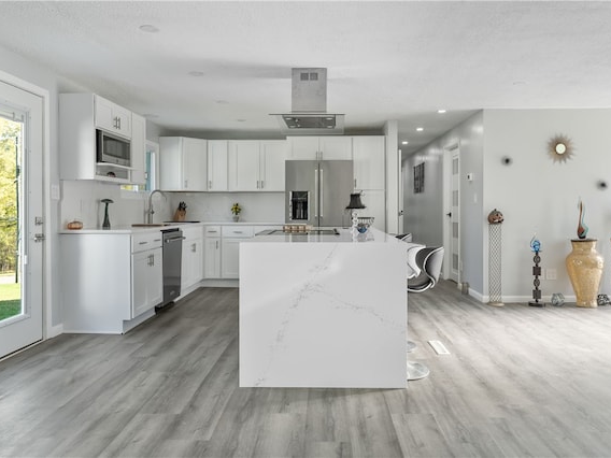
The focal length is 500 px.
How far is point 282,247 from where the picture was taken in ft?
10.1

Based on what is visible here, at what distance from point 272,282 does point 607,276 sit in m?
4.78

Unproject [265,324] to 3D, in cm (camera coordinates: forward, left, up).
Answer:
(309, 25, -59)

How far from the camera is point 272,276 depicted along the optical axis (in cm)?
307

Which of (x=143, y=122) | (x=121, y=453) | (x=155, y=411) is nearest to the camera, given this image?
(x=121, y=453)

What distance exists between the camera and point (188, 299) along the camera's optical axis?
6.35 metres

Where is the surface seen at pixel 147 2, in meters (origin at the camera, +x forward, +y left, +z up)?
(2.93, 0.91, 1.31)

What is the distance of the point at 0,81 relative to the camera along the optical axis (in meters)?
3.74

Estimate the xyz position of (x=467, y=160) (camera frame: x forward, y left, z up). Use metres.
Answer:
(6.63, -2.15, 0.91)

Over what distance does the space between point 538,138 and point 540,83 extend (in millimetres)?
1411

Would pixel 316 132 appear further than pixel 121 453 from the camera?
Yes

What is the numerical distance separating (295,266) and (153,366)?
4.41 ft

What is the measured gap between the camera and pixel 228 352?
390 cm

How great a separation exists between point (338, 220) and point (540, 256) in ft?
8.34

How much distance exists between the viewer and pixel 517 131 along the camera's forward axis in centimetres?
595

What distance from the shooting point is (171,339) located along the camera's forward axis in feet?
14.2

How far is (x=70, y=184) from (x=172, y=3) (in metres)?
2.42

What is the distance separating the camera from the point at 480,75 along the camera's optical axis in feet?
14.6

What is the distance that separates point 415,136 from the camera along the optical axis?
321 inches

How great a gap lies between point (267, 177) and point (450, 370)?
15.2 feet

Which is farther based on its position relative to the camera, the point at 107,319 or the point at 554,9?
the point at 107,319

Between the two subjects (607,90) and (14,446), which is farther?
(607,90)

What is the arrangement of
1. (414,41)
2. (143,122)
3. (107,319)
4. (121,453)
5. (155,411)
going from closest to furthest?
(121,453)
(155,411)
(414,41)
(107,319)
(143,122)
